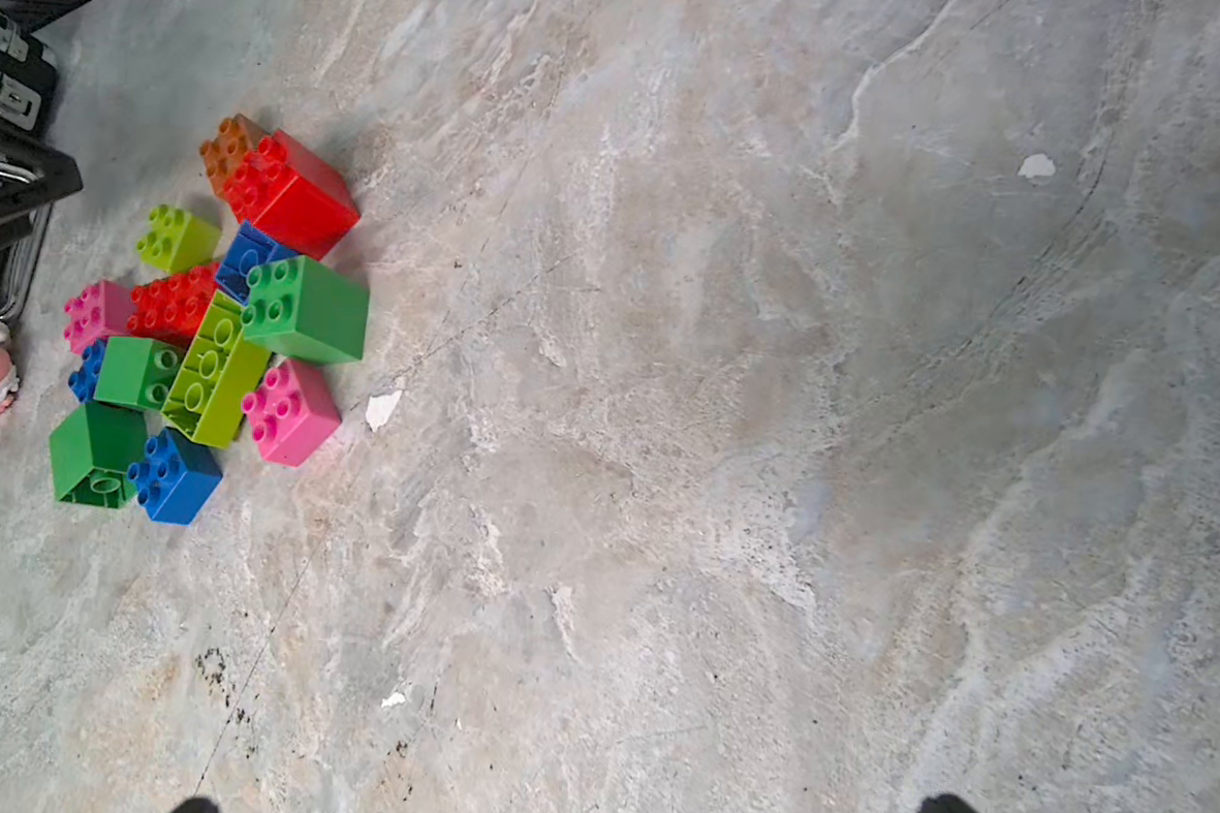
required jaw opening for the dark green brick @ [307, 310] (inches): 2
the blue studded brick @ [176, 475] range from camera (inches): 13
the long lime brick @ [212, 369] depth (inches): 14
